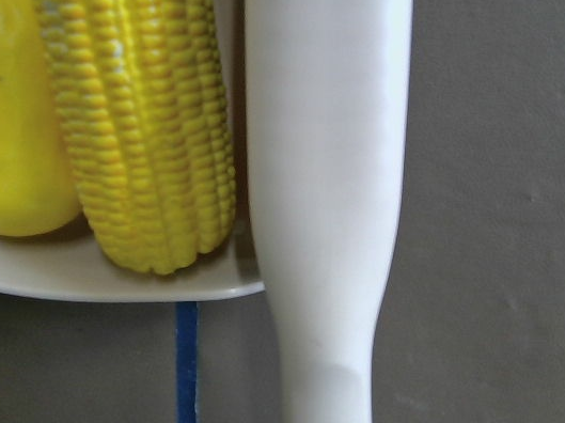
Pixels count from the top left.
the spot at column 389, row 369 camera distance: 20.0 cm
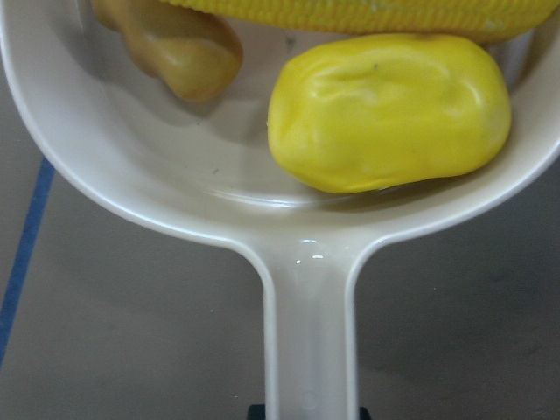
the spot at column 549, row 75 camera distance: 15.5 cm
